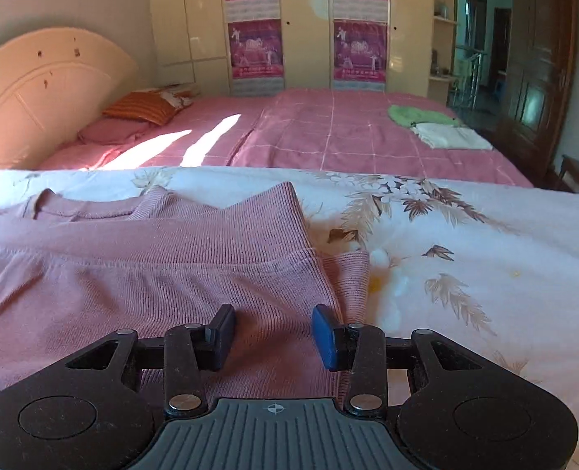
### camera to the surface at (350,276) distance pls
About 17.2 cm

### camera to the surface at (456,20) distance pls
About 179.2 cm

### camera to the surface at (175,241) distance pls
About 20.0 cm

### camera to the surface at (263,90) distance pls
About 211.8 cm

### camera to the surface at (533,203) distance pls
About 23.0 cm

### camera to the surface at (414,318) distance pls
About 15.4 cm

